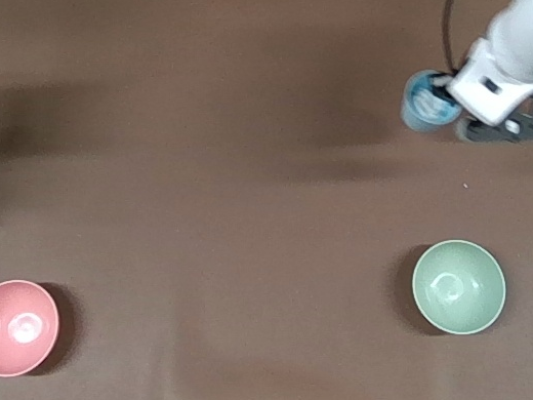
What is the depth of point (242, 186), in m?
1.09
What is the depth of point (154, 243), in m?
1.06
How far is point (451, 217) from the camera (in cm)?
105.8
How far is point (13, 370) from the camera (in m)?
0.98
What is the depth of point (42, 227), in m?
1.07
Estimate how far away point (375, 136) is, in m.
1.10
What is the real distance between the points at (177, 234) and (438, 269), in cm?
40.4
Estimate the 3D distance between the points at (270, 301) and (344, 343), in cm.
12.6
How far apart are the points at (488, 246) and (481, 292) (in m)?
0.07
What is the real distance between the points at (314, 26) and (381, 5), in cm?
12.6
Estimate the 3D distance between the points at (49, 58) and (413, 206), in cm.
66.3
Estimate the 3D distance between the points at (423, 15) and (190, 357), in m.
0.69
